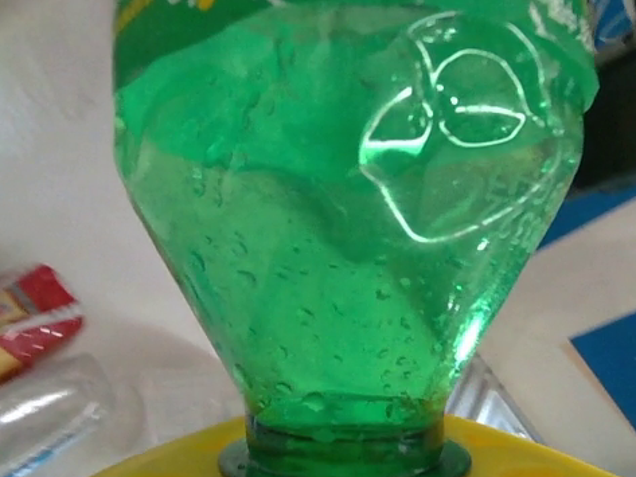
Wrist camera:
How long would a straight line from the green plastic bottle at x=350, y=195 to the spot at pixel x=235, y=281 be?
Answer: 0.8 inches
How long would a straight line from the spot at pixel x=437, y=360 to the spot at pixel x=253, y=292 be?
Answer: 1.1 inches
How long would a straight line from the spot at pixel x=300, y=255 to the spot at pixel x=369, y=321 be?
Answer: 0.5 inches
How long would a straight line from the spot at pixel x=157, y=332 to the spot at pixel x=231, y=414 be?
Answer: 4.2 inches
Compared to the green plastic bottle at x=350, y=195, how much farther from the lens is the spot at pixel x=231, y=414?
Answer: 12.8 inches
